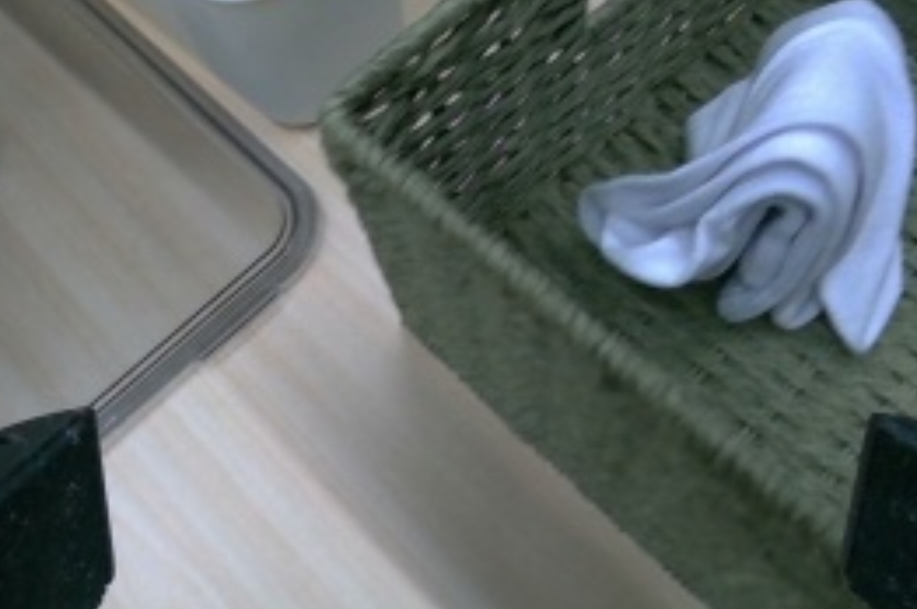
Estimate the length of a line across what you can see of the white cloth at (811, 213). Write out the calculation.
True size ≈ 9.1 cm
Opposite edges: (716, 99), (891, 309)
Apparent size = √((891 - 716)² + (309 - 99)²) = 273 px
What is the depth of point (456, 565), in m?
0.250
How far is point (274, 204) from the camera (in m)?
0.304
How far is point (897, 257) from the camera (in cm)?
24.0
